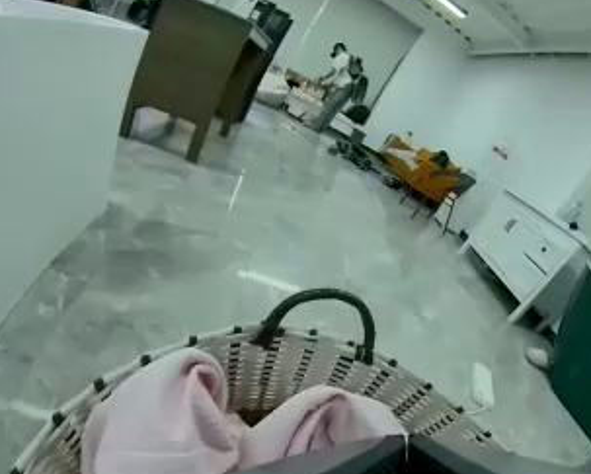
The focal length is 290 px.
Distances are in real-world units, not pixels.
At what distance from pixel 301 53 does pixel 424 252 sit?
483.1 cm

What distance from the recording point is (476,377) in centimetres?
96.5

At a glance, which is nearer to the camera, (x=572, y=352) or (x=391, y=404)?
(x=391, y=404)

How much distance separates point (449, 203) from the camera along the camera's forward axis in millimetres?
3023

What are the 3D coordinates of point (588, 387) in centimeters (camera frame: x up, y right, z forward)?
(-75.4, 145.0, 88.3)

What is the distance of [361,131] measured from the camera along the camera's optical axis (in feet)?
18.339

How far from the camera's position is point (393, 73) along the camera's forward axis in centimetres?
505.7

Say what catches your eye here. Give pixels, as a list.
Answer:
- cloth (155,428)

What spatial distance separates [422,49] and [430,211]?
3.371 meters

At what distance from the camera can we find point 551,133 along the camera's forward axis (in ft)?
7.906

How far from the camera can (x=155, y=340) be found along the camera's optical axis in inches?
27.04

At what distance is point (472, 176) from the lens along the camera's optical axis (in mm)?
2990

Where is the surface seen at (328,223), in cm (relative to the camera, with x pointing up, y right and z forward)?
(8.0, 18.5, 172.0)

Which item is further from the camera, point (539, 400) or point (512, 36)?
point (512, 36)

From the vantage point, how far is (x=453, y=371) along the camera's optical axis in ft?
3.126

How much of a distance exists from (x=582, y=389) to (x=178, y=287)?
188.6 centimetres

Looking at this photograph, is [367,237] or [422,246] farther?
[422,246]

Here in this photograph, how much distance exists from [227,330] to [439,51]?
613.8 cm
